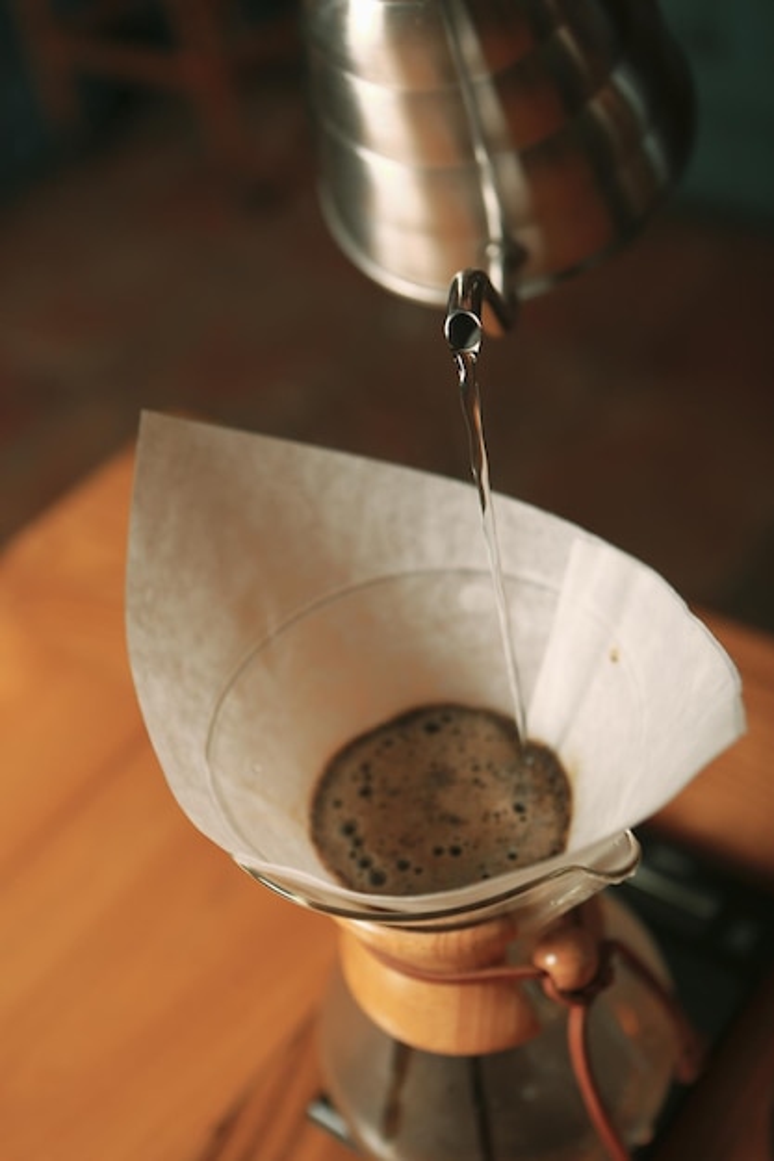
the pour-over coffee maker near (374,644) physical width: 15.1 cm.
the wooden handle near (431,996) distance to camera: 63.1 cm.
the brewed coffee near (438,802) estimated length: 7.4 cm.
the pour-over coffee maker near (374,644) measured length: 23.7 cm.
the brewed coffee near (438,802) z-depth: 64.4 cm.
